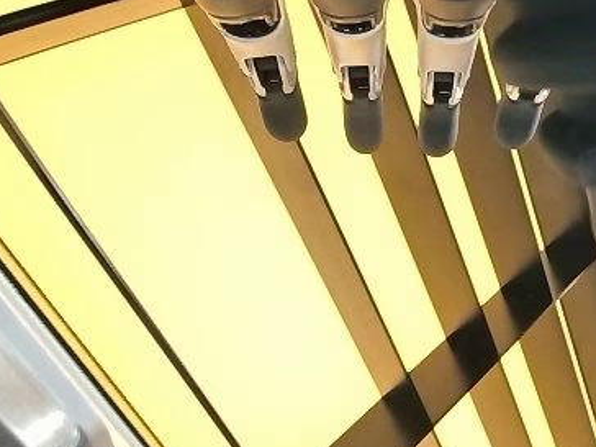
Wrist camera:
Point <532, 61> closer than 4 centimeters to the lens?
No
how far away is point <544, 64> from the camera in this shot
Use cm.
About 6.2 centimeters from the camera.
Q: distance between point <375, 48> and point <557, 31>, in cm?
They're about 9.0 centimeters apart.
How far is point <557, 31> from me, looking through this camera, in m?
Roughly 0.058 meters from the viewpoint.
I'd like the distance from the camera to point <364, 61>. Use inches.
I'd say 5.8 inches.
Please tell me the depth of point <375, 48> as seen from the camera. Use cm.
Depth: 14.4 centimeters.
